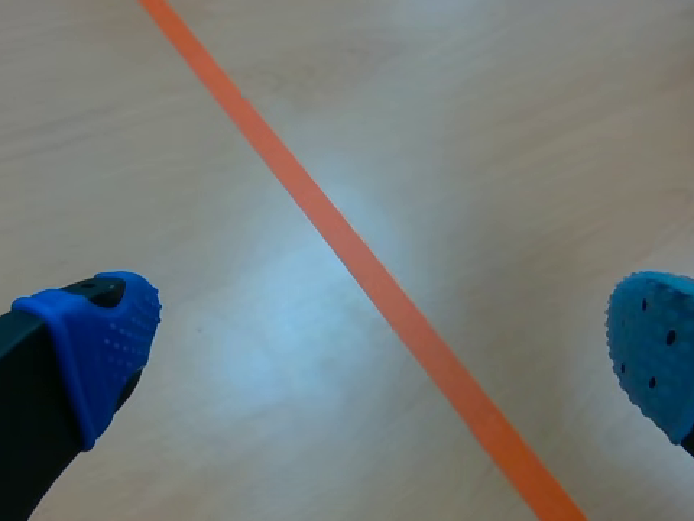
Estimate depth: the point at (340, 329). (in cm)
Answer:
30.3 centimetres.
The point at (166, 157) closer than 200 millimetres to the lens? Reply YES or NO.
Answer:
NO.
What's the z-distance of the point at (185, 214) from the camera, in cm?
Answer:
33.2 centimetres.
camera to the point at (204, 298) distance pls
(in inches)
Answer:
11.9 inches.
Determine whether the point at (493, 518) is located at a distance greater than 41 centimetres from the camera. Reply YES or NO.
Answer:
NO.
